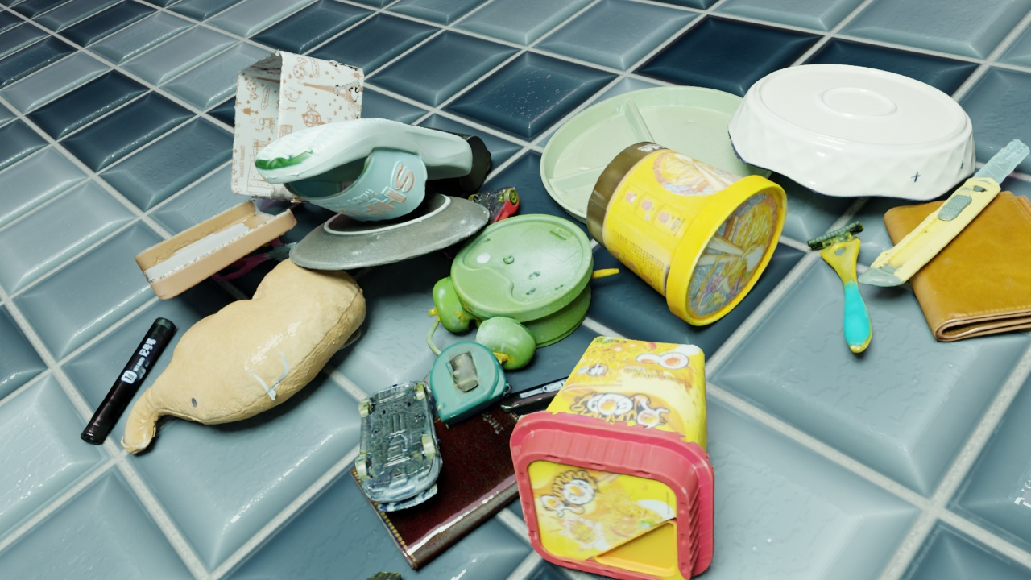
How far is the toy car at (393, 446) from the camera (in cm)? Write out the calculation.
Opposite edges: (397, 384), (396, 511)
True size across the view ≈ 8.9 cm
Apparent size = √((397 − 396)² + (511 − 384)²) = 127 px
Focal length ≈ 740 px
Distance from the camera = focal length × true size ÷ apparent size = 740 × 8.9 ÷ 127 = 51.9 cm
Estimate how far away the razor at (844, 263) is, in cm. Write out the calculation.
Opposite edges: (823, 234), (867, 347)
True size across the view ≈ 9.1 cm
Apparent size = √((867 − 823)² + (347 − 234)²) = 121 px
Distance from the camera = focal length × true size ÷ apparent size = 740 × 9.1 ÷ 121 = 55.7 cm
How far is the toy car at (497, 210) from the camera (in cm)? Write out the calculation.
Opposite edges: (443, 250), (519, 198)
True size across the view ≈ 8.8 cm
Apparent size = √((519 − 443)² + (250 − 198)²) = 92 px
Distance from the camera = focal length × true size ÷ apparent size = 740 × 8.8 ÷ 92 = 70.8 cm
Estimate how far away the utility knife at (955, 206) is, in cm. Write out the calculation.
Opposite edges: (872, 285), (1029, 150)
True size across the view ≈ 15.8 cm
Apparent size = √((1029 − 872)² + (285 − 150)²) = 207 px
Distance from the camera = focal length × true size ÷ apparent size = 740 × 15.8 ÷ 207 = 56.5 cm
